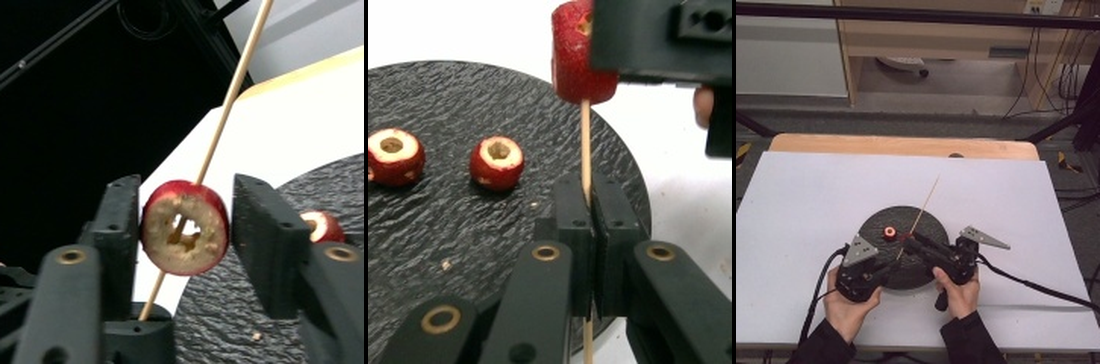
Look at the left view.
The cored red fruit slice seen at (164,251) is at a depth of 8.4 centimeters.
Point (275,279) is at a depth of 7.8 centimeters.
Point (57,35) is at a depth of 124.2 centimeters.
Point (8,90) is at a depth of 117.7 centimeters.
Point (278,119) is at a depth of 41.5 centimeters.
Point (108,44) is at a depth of 139.0 centimeters.
